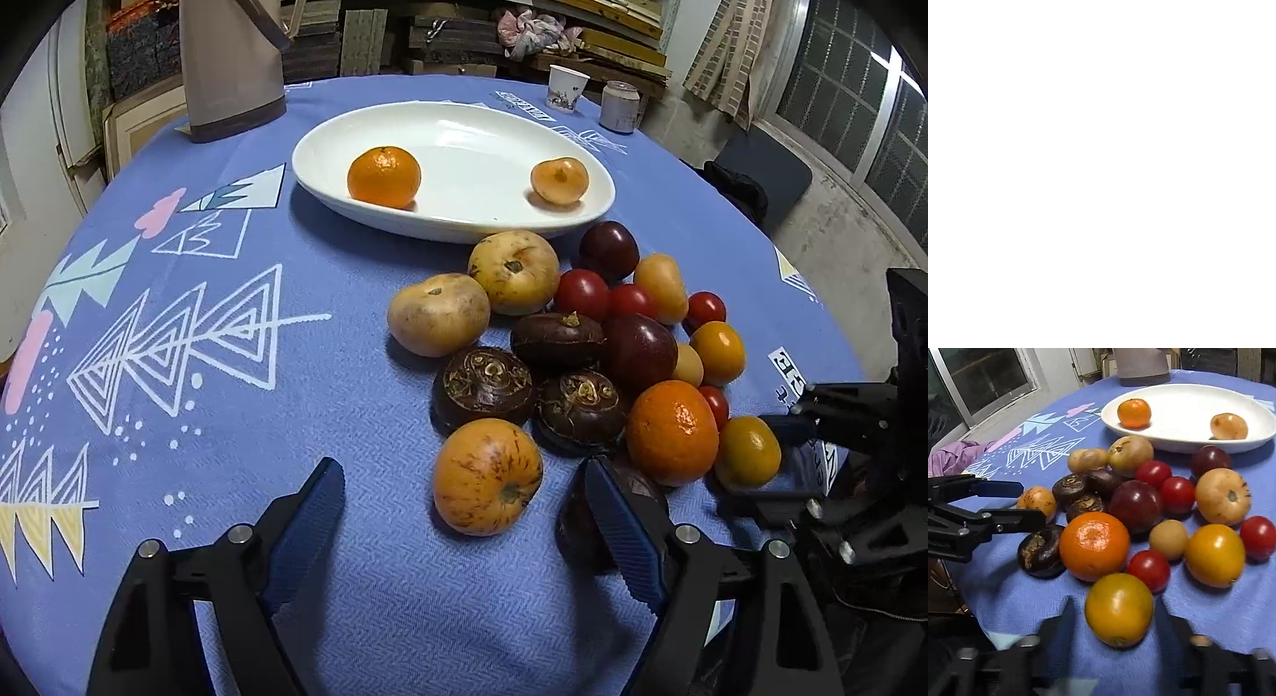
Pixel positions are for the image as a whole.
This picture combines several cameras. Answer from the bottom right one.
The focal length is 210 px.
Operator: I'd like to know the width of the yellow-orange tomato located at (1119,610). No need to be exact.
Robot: 0.04 metres
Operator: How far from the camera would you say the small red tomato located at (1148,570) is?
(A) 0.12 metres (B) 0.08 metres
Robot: (A)
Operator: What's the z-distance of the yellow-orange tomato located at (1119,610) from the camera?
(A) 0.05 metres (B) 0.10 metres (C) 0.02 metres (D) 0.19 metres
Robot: (B)
